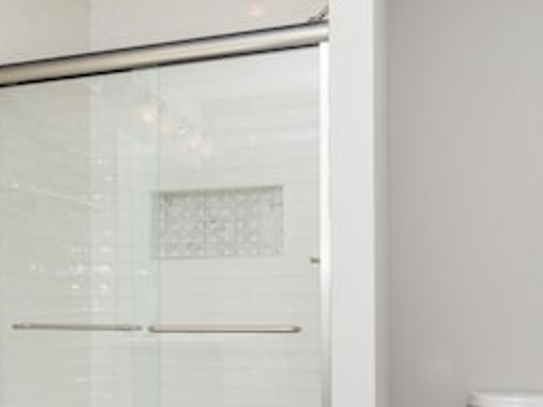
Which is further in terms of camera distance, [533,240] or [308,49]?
[533,240]

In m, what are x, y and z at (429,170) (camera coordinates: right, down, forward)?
(0.60, -0.11, 2.99)

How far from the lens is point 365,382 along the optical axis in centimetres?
199

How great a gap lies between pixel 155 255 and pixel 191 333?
0.30 metres

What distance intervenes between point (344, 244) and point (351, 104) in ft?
1.25

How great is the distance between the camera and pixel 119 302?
251cm

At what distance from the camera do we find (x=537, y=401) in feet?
8.51

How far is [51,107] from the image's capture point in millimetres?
2602

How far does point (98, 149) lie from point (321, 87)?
2.90ft

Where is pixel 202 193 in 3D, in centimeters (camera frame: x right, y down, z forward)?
(-25, -3, 256)

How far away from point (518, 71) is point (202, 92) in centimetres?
124

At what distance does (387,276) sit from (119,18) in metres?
1.68

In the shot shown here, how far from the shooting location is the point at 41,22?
291cm

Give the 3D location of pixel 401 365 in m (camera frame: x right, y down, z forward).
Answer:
(0.50, 0.64, 2.90)

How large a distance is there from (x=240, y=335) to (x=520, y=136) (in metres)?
1.31

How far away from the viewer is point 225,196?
2560 millimetres

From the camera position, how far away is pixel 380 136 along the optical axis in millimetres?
2389

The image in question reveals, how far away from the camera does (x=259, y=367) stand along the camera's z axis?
2476 millimetres

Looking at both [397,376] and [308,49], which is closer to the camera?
[308,49]

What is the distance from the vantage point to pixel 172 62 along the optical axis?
95.4 inches
